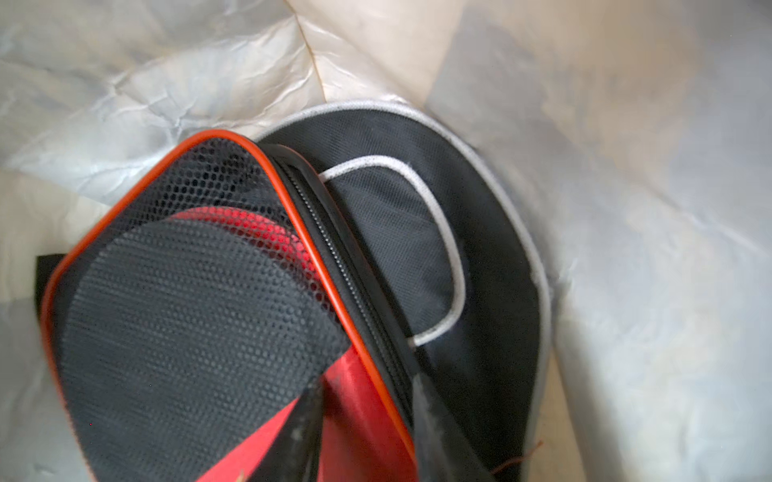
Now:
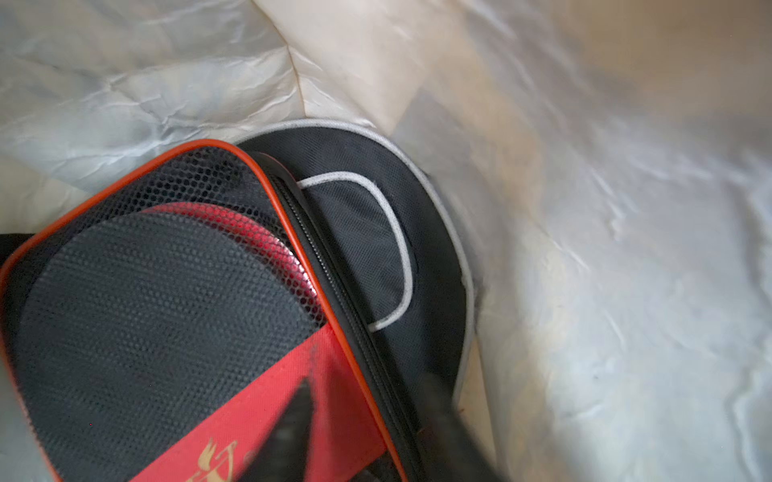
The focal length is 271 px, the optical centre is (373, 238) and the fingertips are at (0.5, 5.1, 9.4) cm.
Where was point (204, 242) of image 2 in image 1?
[223, 249]
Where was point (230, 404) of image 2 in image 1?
[259, 433]
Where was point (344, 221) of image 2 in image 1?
[376, 214]
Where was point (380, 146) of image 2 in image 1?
[413, 122]
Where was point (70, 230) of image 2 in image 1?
[98, 244]
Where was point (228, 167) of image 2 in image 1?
[234, 160]
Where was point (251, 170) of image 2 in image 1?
[256, 160]
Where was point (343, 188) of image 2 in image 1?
[372, 175]
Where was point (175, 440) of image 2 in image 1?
[205, 468]
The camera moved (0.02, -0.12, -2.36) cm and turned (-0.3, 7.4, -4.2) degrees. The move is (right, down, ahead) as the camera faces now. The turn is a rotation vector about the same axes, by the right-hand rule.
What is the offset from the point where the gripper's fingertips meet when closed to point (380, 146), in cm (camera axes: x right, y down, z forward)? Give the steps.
In image 1: (413, 122)
Lens distortion: small
With the camera's turn undone = (413, 122) rotated by (0.3, -7.4, 4.2) degrees = (386, 124)
Parallax in y = 124 - 146 = -22 px
Pixels from centre = 124 - 238 = -114 px
Depth = (focal length × move down - pixels from centre × move ahead) / parallax = (271 × (-0.12) - (-114) × (-2.36)) / (-22) = (-32.52 - 269.04) / (-22) = -301.56 / (-22) = 13.7 cm
Right of the camera ≈ 0.4 cm
Down from the camera ≈ -4.3 cm
From the fingertips = (right, down, depth) - fingertips = (0.4, -4.3, 13.7) - (0.5, 5.1, 9.4) = (-0.1, -9.4, 4.3) cm
Would the fingertips close on that exact spot? no
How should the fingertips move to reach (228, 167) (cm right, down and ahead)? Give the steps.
In image 1: (234, 160)
Lens distortion: small
With the camera's turn undone = (234, 160) rotated by (0.3, -7.4, 4.2) degrees = (193, 140)
Parallax in x = 193 - 228 = -35 px
Pixels from centre = 193 - 373 = -180 px
Depth = (focal length × move right - pixels from centre × move ahead) / parallax = (271 × 0.02 - (-180) × (-2.36)) / (-35) = (5.42 - 424.8) / (-35) = -419.38 / (-35) = 12.0 cm
Right of the camera ≈ -6.4 cm
Down from the camera ≈ -2.9 cm
From the fingertips = (right, down, depth) - fingertips = (-6.4, -2.9, 12.0) - (0.5, 5.1, 9.4) = (-6.9, -8.0, 2.6) cm
Would the fingertips close on that exact spot? no
